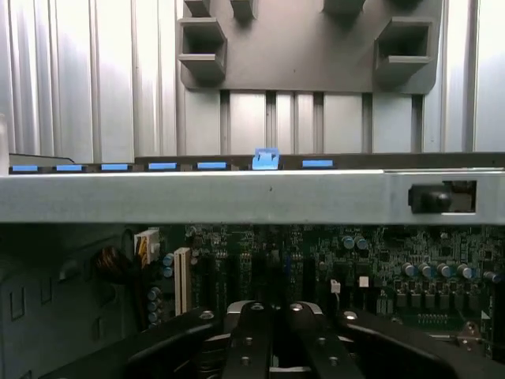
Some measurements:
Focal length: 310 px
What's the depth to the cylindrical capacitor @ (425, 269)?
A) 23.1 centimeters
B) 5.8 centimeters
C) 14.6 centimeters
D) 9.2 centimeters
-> A
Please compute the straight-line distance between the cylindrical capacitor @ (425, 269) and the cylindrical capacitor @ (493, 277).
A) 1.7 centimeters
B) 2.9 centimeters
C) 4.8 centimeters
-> C
